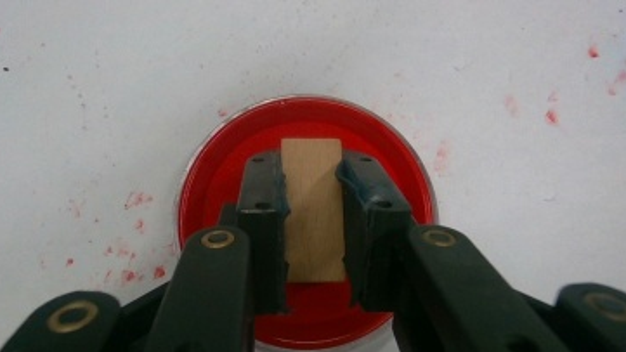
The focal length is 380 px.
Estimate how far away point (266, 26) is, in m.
0.14
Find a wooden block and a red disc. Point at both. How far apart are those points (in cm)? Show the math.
Wooden block: at (311, 155), depth ≈ 10.5 cm
Red disc: at (321, 325), depth ≈ 10.8 cm
Gap across the image ≈ 4.8 cm
Depth gap = 10.8 − 10.5 = 0.3 cm
Straight-line distance = √(gap across the image² + depth gap²) = √(4.8² + 0.3²) = 4.8 cm
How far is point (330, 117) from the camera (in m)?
0.12
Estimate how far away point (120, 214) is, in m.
0.13
